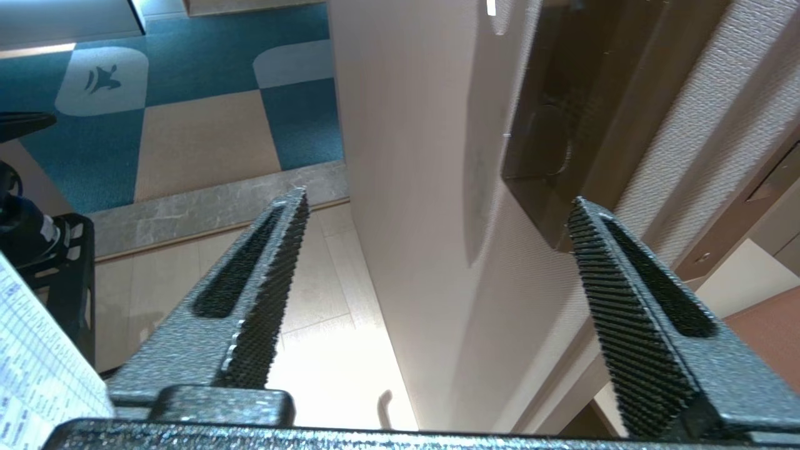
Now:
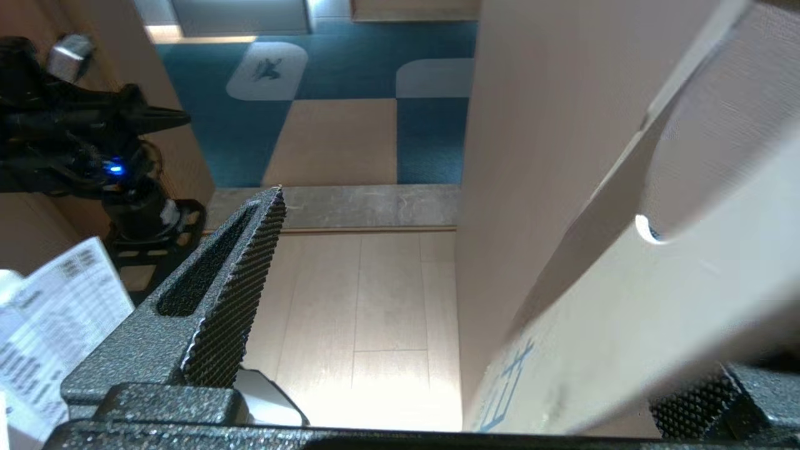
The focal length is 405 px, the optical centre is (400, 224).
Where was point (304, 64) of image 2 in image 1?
[145, 67]
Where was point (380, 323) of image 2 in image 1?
[300, 302]
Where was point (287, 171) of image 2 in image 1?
[160, 181]
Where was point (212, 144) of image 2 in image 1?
[57, 170]
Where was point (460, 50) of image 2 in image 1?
[314, 33]
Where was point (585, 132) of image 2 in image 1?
[433, 56]
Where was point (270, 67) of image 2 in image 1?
[106, 76]
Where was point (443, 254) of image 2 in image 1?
[343, 225]
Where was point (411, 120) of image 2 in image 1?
[280, 107]
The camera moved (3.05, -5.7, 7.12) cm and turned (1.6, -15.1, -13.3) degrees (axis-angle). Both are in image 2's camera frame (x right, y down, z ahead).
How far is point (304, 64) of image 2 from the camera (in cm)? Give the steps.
Match in image 1: (145, 67)
Lens distortion: small
Corrected for the turn = (145, 67) rotated by (-1.6, 15.1, 13.3) degrees = (311, 59)
Parallax in x = 311 - 304 = 7 px, too small to triangulate
Depth ≈ 247.6 cm
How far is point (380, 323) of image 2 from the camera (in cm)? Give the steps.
Match in image 1: (300, 302)
Lens distortion: small
Corrected for the turn = (300, 302) rotated by (-1.6, 15.1, 13.3) degrees = (392, 299)
Parallax in y = 299 - 323 = -24 px
Pixels from centre = 299 - 224 = 75 px
Depth = (focal length · move down - pixels from centre · move ahead) / parallax = (405 · (-5.7) - 75 · 7.12) / (-24) = (-2308.5 - 534) / (-24) = -2842.5 / (-24) = 118.4 cm
